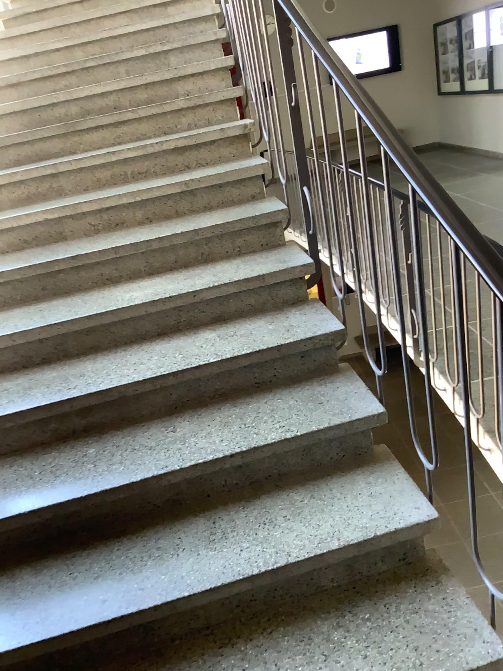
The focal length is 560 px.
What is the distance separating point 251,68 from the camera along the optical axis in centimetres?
245

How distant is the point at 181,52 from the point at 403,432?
2645mm

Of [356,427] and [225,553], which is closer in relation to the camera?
[225,553]

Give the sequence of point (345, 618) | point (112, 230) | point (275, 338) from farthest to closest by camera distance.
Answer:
point (112, 230), point (275, 338), point (345, 618)

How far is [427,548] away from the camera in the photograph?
154 centimetres

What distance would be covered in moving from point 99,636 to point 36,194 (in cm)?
206

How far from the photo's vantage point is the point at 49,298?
2295 millimetres

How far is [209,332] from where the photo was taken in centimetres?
206

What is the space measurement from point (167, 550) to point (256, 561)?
26cm

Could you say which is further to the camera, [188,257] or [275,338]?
[188,257]

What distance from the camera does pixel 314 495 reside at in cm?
161

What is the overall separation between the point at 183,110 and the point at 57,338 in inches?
60.7

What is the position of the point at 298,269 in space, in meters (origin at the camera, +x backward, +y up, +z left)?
(-2.14, 0.22, -0.19)

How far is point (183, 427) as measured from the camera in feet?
5.85

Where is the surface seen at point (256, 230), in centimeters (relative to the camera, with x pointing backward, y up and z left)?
(-234, 41, -3)

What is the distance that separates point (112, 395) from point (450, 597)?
44.8 inches

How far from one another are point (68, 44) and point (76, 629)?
3.46m

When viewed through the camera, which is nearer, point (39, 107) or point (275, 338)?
point (275, 338)

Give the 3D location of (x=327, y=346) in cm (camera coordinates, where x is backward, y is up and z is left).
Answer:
(-192, -6, -27)

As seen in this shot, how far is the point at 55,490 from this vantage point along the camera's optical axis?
5.25 ft

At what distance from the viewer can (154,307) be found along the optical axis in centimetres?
206

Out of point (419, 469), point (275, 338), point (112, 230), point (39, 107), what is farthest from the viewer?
point (39, 107)

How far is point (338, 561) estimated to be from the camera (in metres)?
1.47
